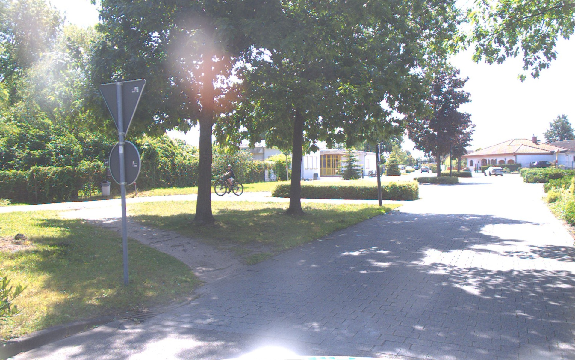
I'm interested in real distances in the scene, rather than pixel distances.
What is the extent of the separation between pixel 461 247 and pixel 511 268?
1948 millimetres

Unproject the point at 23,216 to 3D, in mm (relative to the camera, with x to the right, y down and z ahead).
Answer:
(-8290, 1164, 14899)

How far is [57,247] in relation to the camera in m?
9.29

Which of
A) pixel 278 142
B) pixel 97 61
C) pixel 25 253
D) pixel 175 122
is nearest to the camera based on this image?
pixel 25 253

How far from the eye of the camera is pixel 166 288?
21.4 ft

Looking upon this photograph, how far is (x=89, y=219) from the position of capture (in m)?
15.0

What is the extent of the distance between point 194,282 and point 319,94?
18.4 feet

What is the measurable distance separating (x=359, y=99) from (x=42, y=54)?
7.10 meters

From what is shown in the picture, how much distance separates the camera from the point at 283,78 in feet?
42.8

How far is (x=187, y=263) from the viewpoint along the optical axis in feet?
27.6

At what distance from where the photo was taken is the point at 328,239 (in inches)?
430

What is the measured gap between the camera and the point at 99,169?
25.5 meters

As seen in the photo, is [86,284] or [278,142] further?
[278,142]

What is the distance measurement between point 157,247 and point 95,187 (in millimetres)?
16909

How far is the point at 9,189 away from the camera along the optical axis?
2398 cm

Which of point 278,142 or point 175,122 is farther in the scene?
point 278,142

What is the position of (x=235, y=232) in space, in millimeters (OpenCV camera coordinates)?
(-1373, 1274, 11692)

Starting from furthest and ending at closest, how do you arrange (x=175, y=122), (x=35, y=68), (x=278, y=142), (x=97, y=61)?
(x=35, y=68) → (x=278, y=142) → (x=175, y=122) → (x=97, y=61)

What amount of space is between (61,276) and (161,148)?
24.1 m

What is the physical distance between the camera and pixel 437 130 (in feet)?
144

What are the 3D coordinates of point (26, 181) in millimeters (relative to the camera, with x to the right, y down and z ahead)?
(-13335, 220, 24253)

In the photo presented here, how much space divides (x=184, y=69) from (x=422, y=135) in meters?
33.8

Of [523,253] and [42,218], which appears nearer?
[523,253]
